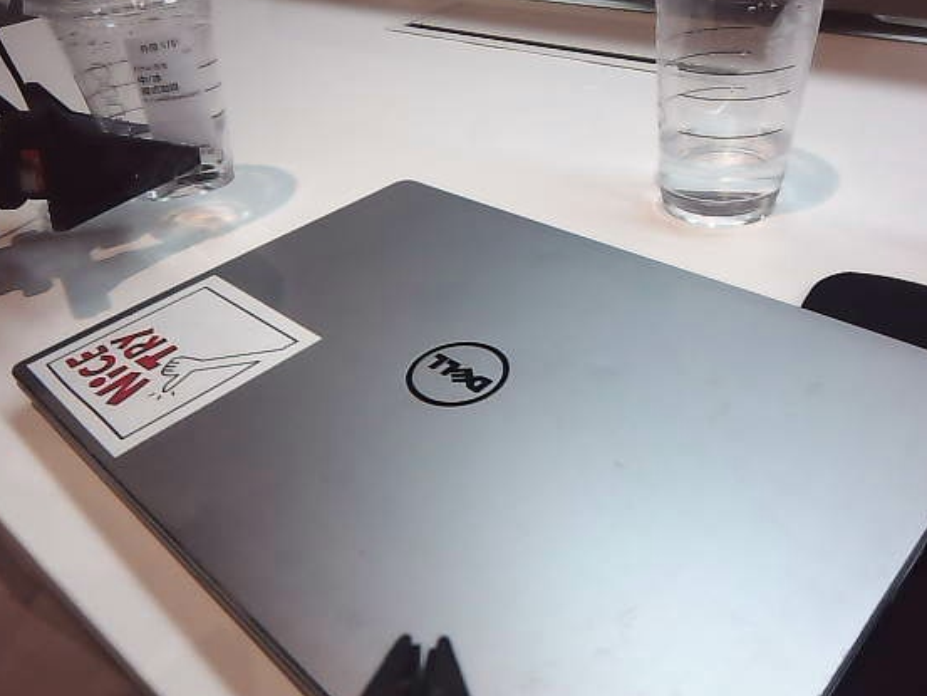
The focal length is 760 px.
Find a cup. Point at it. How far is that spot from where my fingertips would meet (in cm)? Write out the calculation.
Where the fingertips would meet: at (427, 670), depth ≈ 9.6 cm
Cup: at (736, 32), depth ≈ 34.9 cm
Ahead = object depth − fingertip depth = 34.9 − 9.6 = 25.3 cm
Right of the fingertips ≈ 11.7 cm
Down from the fingertips ≈ -19.2 cm
Distance = √(ahead² + right² + down²) = √(25.3² + 11.7² + (-19.2)²) = 33.8 cm
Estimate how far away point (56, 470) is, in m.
0.301
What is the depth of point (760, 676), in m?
0.188
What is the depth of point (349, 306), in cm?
33.6
